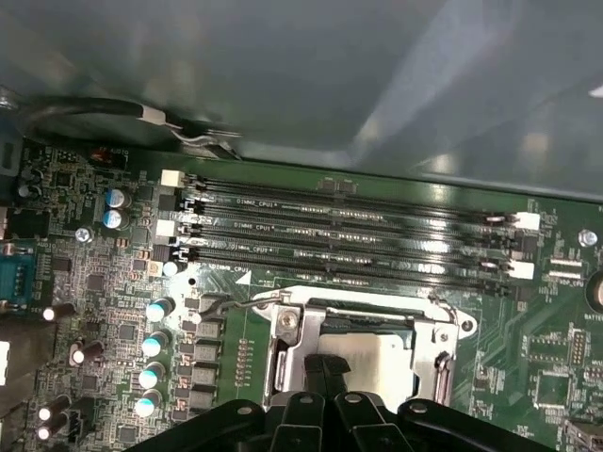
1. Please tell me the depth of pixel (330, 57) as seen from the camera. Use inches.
3.0 inches.
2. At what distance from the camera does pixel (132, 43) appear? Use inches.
3.1 inches.
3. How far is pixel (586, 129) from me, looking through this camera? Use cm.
8.7 centimetres.
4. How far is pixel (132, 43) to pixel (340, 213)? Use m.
0.109 metres.
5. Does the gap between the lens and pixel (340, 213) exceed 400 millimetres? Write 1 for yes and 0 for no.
0
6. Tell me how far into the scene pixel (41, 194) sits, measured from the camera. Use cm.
16.5 centimetres.
